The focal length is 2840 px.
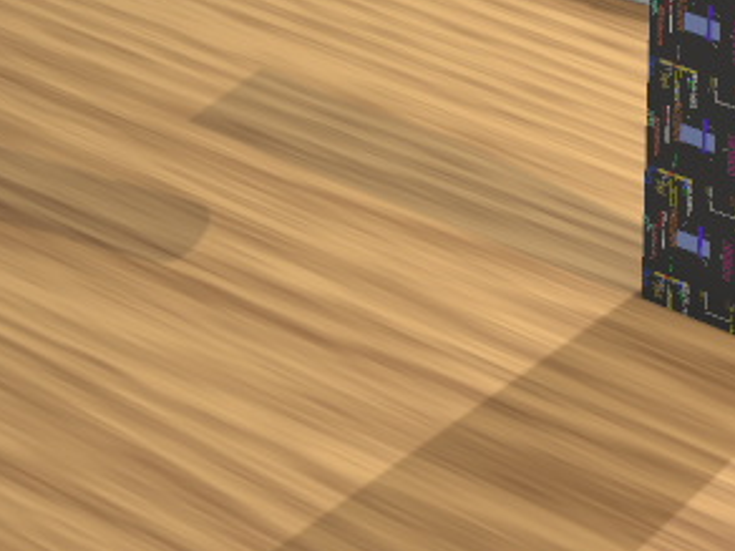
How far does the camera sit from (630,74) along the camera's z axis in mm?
1347

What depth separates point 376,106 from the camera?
1.33 metres

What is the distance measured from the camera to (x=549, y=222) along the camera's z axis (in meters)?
1.25

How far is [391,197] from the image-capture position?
4.168 ft

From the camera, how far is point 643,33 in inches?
54.17
